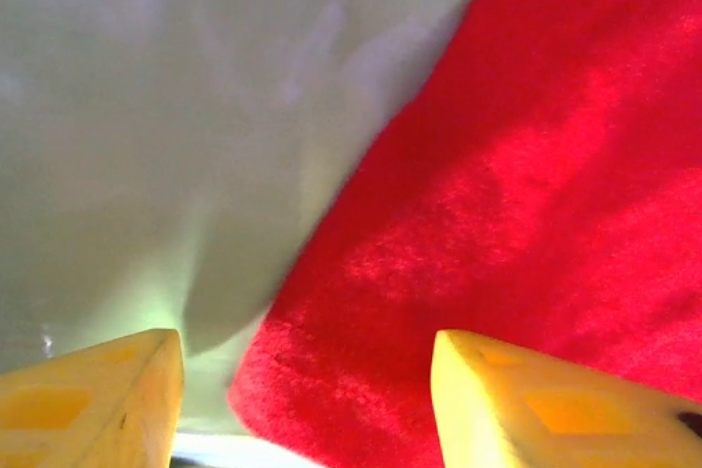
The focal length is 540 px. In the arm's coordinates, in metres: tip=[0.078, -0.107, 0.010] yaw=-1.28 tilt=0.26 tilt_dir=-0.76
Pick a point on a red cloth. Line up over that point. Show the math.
Red cloth: at (545, 204)
Spot straight below the gripper: (306, 323)
Offset right in the image ~ 0.042 m
Offset up in the image ~ 0.020 m
Image right, in the arm's axes = (cos(yaw), sin(yaw)) = (cos(-1.28), sin(-1.28)) = (0.287, -0.958)
Image up, in the arm's axes = (-sin(yaw), cos(yaw)) = (0.958, 0.287)
Move = offset right * image right + offset up * image up = 0.042 * (0.287, -0.958) + 0.020 * (0.958, 0.287) = (0.031, -0.034) m
New position = tip + move = (0.078, -0.107) + (0.031, -0.034) = (0.109, -0.141) m
Distance to move = sqrt(0.031**2 + (-0.034)**2) = 0.046 m
Lined up already (within 0.02 m)? 0.046 >= 0.02, so no
